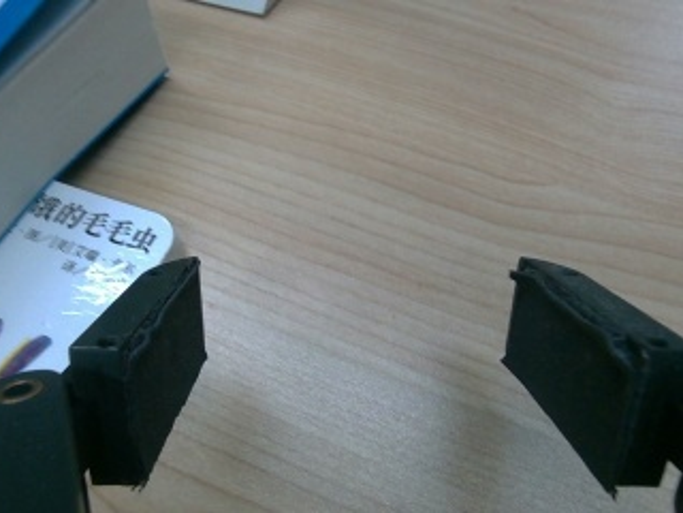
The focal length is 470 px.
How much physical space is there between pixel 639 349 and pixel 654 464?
1.6cm

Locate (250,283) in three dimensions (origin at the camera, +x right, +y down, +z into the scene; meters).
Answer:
(-0.026, 0.008, 0.133)

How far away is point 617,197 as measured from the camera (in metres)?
0.150

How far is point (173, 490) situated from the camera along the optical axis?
0.344 feet

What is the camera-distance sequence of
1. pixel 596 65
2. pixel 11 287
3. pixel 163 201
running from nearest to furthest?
pixel 11 287 → pixel 163 201 → pixel 596 65

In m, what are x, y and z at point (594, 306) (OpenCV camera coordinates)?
(0.038, 0.008, 0.071)

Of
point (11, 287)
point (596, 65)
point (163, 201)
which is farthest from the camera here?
point (596, 65)

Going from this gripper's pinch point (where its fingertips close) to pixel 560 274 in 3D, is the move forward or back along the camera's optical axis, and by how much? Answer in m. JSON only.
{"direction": "back", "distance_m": 0.032}

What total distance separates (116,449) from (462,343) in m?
0.088

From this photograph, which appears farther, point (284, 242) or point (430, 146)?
point (430, 146)

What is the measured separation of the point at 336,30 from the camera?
195 millimetres

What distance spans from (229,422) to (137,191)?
0.273 feet

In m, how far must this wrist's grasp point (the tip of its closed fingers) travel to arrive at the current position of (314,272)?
0.025

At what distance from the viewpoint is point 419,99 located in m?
0.174

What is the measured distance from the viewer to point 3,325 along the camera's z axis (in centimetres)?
11.3

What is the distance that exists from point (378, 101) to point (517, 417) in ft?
0.383

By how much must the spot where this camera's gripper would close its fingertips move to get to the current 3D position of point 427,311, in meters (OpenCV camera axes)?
(0.021, 0.009, 0.017)

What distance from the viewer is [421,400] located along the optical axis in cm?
11.7

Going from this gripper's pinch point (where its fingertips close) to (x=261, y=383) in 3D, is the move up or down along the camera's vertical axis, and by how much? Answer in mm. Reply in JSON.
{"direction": "down", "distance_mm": 26}

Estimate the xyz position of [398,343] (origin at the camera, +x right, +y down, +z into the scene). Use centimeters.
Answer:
(1.5, 2.3, 12.4)

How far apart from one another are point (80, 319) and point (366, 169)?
96mm

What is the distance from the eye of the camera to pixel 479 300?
131mm

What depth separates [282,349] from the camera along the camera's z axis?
0.123 meters

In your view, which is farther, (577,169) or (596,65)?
(596,65)

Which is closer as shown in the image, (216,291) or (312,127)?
(216,291)

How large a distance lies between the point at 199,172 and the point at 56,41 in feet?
0.177

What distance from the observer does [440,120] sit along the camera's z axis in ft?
0.551
